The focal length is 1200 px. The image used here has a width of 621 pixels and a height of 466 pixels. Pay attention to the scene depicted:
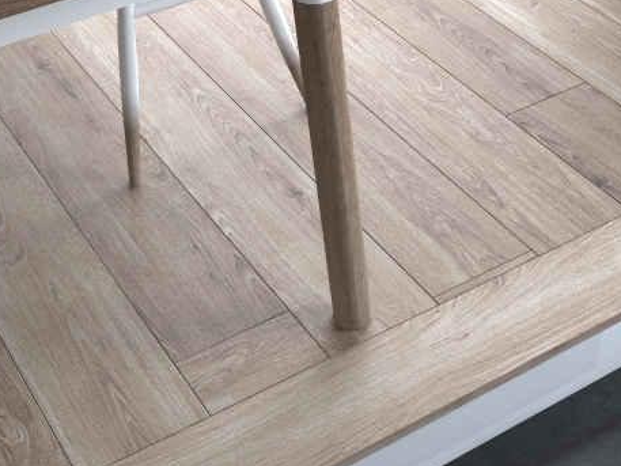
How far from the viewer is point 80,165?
2.16 m

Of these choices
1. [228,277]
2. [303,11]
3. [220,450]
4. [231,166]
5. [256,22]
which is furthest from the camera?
[256,22]

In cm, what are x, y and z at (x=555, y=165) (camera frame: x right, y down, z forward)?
(43, -12, 215)

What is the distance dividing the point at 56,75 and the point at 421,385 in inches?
41.1

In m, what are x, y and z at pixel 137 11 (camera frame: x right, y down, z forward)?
(-0.29, -0.36, 1.95)

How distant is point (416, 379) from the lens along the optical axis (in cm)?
178

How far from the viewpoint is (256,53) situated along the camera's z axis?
7.96 feet

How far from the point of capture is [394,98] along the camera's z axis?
2302 millimetres

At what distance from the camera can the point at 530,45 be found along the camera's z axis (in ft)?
7.99

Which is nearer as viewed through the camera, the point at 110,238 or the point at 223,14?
the point at 110,238

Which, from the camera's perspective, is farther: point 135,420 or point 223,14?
point 223,14

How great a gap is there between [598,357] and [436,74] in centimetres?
69

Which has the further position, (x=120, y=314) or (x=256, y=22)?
(x=256, y=22)

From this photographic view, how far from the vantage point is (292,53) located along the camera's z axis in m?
2.17

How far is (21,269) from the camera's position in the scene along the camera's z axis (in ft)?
6.44

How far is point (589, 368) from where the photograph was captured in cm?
193

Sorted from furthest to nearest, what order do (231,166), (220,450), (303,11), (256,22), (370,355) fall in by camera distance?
(256,22) → (231,166) → (370,355) → (220,450) → (303,11)

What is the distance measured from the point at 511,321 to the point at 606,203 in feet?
1.10

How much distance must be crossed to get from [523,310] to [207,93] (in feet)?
2.59

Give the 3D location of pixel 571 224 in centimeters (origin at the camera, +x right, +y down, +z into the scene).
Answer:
(43, -2, 203)

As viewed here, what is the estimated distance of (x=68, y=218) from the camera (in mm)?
2055

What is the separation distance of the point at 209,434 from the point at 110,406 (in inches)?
6.0

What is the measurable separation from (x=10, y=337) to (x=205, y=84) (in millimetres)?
713
